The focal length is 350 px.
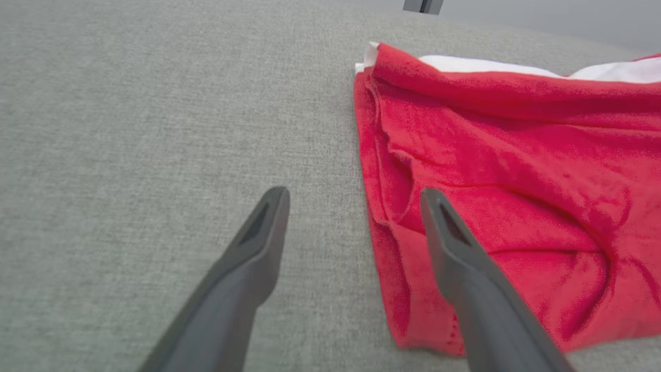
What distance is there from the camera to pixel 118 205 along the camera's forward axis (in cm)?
13.3

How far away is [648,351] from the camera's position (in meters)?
0.110

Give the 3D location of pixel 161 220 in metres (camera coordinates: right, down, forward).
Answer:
(-0.060, 0.012, 0.130)

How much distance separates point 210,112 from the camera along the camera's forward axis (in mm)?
167

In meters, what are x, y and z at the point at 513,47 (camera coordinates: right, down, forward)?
(0.138, -0.105, 0.244)

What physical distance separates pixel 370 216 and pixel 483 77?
87mm

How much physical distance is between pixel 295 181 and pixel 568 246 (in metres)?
0.114

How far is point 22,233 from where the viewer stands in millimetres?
124

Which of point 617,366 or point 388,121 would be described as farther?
point 388,121

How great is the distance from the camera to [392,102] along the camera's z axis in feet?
0.530

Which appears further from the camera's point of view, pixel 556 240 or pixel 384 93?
pixel 384 93

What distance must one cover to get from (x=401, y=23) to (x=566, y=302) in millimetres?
217

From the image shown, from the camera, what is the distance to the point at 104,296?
0.371ft

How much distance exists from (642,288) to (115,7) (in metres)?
0.324

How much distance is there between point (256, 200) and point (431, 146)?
78mm

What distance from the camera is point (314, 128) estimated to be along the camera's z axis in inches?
6.50

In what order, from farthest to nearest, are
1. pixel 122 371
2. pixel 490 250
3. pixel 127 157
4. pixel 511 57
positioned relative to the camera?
pixel 511 57 → pixel 127 157 → pixel 490 250 → pixel 122 371

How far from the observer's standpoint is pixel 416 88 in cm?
16.0

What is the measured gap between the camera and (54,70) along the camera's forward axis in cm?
18.1

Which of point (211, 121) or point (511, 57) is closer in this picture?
point (211, 121)

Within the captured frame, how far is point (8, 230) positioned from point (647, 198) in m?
0.249

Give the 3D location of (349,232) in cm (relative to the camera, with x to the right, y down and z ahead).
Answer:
(0.7, 1.7, 13.1)

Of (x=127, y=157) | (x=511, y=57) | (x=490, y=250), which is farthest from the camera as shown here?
(x=511, y=57)
